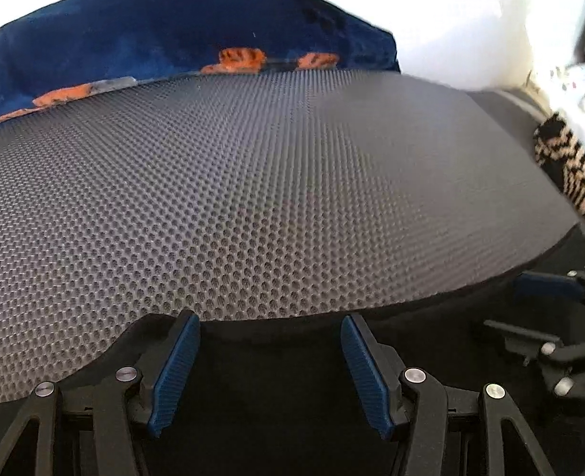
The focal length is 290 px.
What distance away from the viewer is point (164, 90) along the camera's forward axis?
0.24m

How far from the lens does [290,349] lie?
12.4 centimetres

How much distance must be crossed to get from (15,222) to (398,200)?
0.27 meters

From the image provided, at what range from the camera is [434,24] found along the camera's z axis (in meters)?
0.39

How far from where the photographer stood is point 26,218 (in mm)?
135

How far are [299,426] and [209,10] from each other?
0.33 metres

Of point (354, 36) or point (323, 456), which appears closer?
point (323, 456)

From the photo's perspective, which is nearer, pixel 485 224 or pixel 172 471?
pixel 172 471

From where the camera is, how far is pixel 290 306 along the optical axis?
14.4cm

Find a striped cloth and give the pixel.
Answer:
(569,175)

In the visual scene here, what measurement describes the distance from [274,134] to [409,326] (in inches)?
6.71

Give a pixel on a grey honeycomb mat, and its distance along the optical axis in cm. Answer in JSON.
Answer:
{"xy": [219, 179], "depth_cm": 18.4}

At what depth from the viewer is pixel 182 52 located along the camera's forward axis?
22.7 cm

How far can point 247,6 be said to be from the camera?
23.0 cm

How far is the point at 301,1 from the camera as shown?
0.26 meters

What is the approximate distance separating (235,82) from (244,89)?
0.060ft

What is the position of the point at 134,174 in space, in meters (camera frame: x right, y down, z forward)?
(-0.104, -0.043, 0.174)

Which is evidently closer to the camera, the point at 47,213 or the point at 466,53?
the point at 47,213

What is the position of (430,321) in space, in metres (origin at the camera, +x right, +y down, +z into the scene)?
(0.078, 0.046, 0.147)
